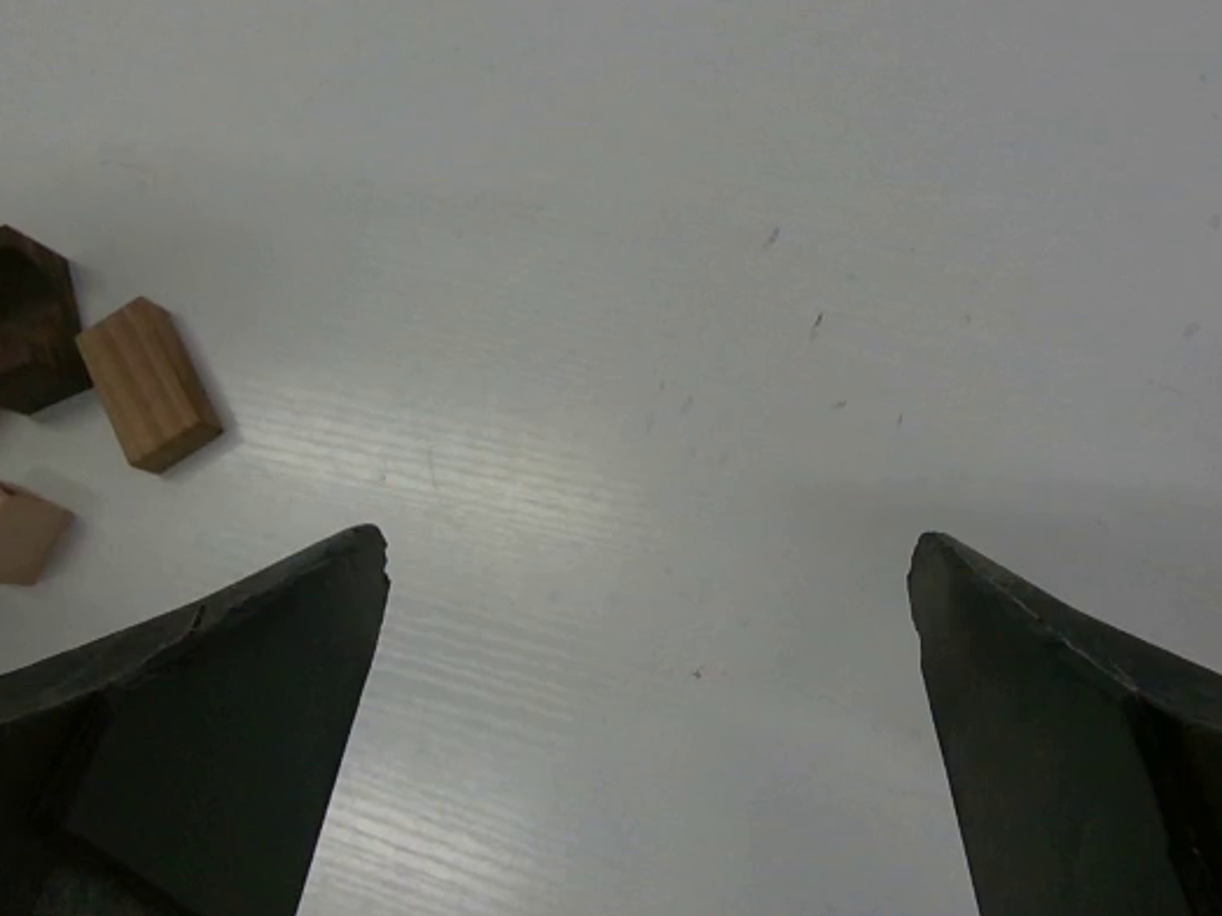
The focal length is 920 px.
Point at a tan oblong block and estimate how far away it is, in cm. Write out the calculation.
Position in the image: (148, 379)
Endpoints: (104, 405), (192, 366)
Apparent size = √((192 − 104)² + (405 − 366)²) = 96 px
Real size ≈ 3.3 cm
Depth = focal length × real size ÷ apparent size = 920 × 3.3 ÷ 96 = 31.6 cm
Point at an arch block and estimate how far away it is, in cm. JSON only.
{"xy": [12, 314], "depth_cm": 34.0}
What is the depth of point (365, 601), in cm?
14.1
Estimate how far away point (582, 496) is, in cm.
30.8
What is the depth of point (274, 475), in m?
0.325
